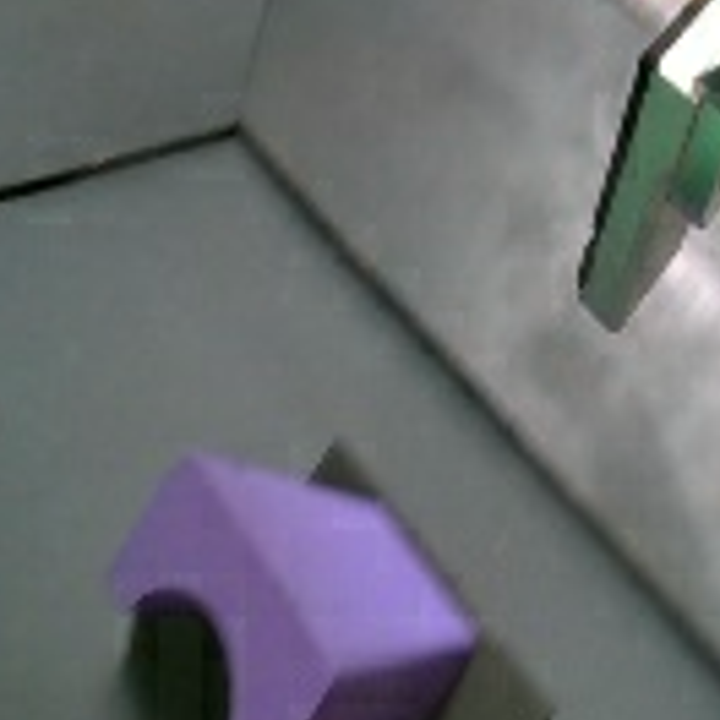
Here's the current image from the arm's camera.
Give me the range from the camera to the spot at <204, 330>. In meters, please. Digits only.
0.443
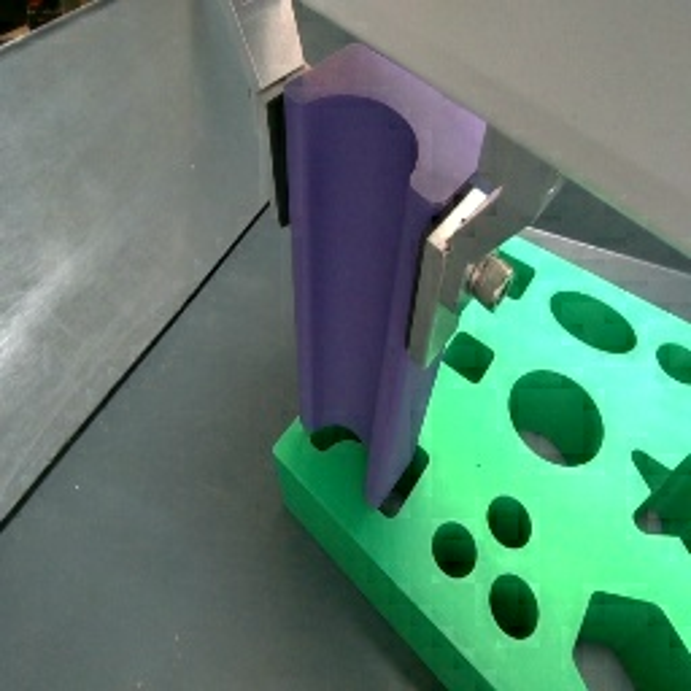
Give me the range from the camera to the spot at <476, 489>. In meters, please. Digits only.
0.224
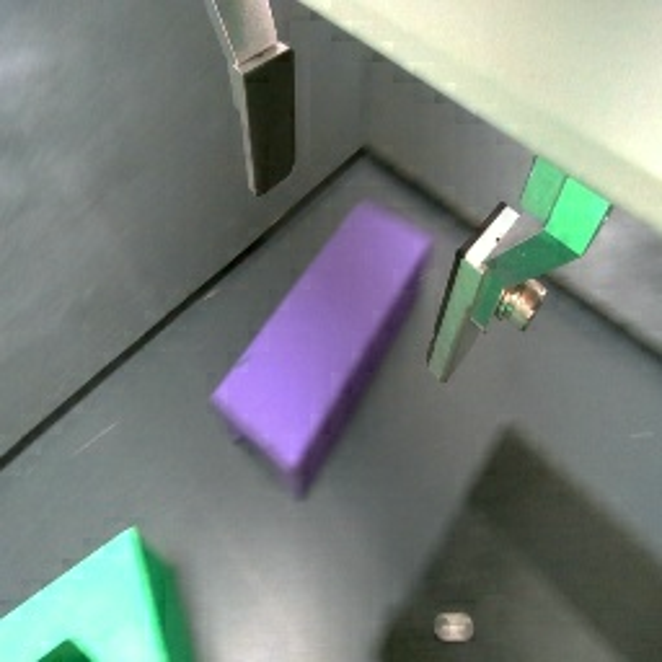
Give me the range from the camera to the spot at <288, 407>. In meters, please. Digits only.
0.219
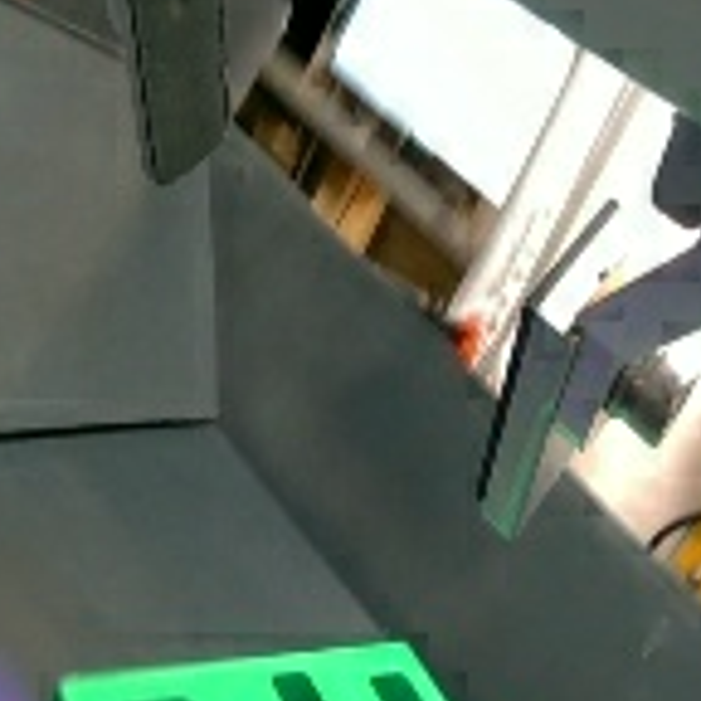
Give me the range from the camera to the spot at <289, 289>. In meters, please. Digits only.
0.602
